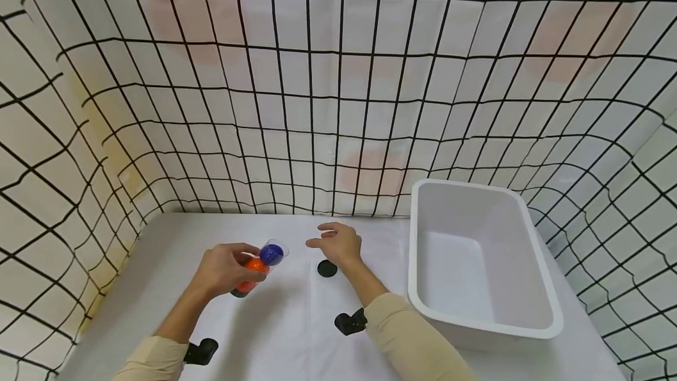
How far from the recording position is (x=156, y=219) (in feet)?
2.616

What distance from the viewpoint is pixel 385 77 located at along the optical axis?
0.527 m

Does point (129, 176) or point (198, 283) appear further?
point (129, 176)

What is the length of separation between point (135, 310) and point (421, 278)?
1.947 ft

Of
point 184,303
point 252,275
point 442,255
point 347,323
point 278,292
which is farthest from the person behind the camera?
point 442,255

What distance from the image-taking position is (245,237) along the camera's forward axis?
2.506ft

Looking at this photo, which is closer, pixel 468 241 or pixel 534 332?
pixel 534 332

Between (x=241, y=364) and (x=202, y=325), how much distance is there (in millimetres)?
115

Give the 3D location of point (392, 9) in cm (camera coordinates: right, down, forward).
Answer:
(7.8, -29.3, 45.4)

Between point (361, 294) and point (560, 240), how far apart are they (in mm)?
597

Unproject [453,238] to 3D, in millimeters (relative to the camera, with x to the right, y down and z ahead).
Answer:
(281, 129, 759)

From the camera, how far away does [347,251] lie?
51.1 centimetres

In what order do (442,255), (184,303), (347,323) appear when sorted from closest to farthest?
1. (184,303)
2. (347,323)
3. (442,255)

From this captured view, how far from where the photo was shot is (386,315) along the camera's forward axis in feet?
1.373

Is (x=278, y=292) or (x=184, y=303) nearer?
(x=184, y=303)

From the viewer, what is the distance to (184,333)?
389mm

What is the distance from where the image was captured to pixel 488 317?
63.4 centimetres

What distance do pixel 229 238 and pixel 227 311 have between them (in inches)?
8.08

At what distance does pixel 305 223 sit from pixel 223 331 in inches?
12.60

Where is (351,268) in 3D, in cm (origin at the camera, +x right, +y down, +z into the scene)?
(2.1, 13.7, 48.8)

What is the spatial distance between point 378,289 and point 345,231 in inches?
5.89

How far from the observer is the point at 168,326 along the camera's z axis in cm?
38.2

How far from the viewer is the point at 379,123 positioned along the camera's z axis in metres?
0.589
